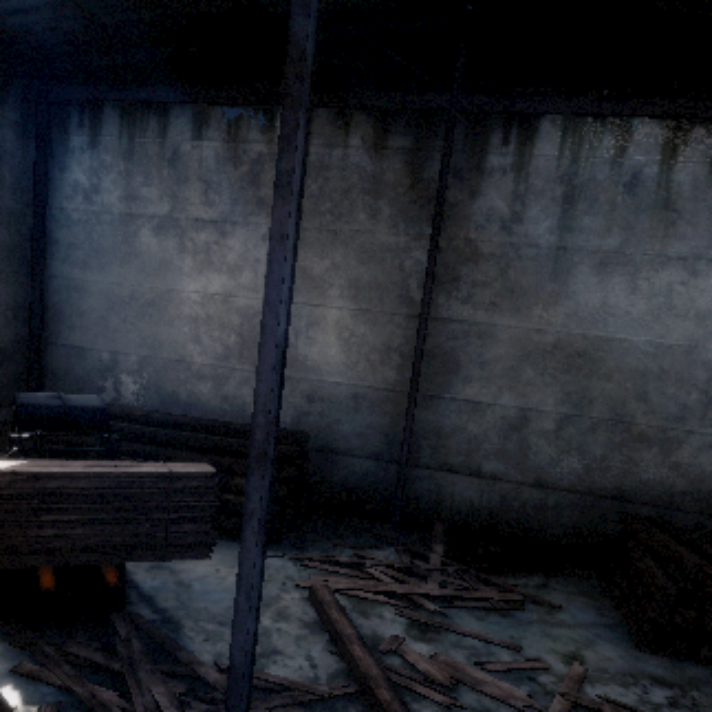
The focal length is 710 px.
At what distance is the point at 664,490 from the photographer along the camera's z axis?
12.0 meters

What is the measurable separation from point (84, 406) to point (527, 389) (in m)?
7.42

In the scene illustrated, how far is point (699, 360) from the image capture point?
1184 cm

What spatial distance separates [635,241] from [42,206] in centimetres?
1092

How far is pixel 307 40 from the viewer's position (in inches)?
180

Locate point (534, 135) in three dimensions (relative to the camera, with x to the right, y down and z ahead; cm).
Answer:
(282, -347, 1227)

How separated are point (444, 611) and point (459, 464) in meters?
3.85

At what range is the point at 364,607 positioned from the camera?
9093 millimetres

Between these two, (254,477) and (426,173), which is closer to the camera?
(254,477)

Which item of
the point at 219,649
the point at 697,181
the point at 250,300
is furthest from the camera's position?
the point at 250,300

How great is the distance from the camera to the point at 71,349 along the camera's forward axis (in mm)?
14247

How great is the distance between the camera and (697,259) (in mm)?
11818

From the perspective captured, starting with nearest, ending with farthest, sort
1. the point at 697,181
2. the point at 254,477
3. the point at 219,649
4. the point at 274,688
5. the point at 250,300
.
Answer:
the point at 254,477 → the point at 274,688 → the point at 219,649 → the point at 697,181 → the point at 250,300

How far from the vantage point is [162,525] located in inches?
272

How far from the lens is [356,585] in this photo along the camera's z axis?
9.58 metres

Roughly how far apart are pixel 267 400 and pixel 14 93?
38.1 ft

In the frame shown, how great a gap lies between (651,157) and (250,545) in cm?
990

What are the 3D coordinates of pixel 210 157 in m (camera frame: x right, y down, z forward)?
(-2.75, -3.60, 13.46)

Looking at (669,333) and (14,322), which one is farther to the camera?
(14,322)

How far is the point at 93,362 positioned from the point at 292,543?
599 cm

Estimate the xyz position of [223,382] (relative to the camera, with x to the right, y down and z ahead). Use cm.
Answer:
(-260, 55, 1356)

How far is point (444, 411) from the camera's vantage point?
500 inches
